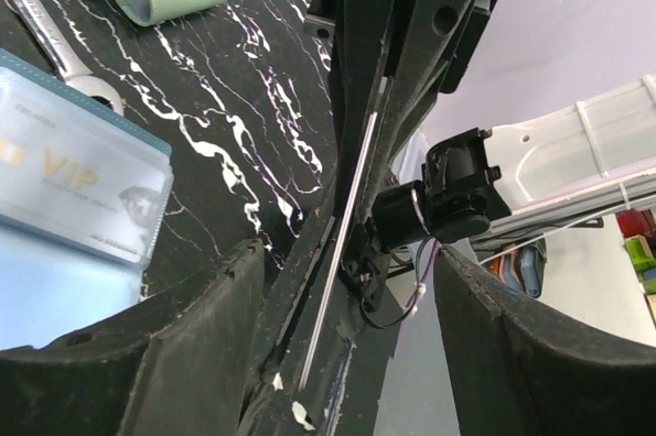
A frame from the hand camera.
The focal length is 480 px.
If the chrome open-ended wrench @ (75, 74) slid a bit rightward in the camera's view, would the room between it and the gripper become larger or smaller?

Smaller

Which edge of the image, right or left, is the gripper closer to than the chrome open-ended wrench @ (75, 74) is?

Right

